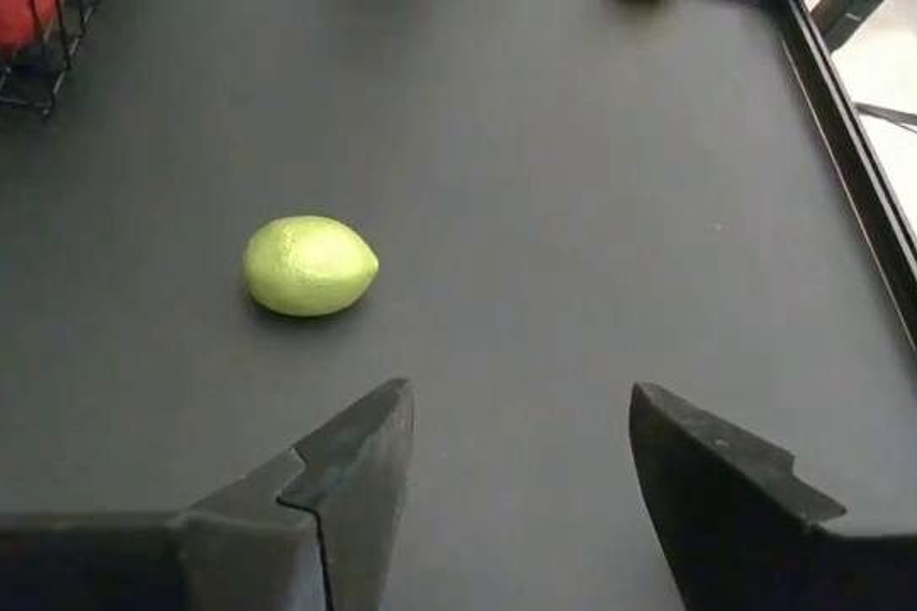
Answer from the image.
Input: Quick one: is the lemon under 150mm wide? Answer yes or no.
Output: yes
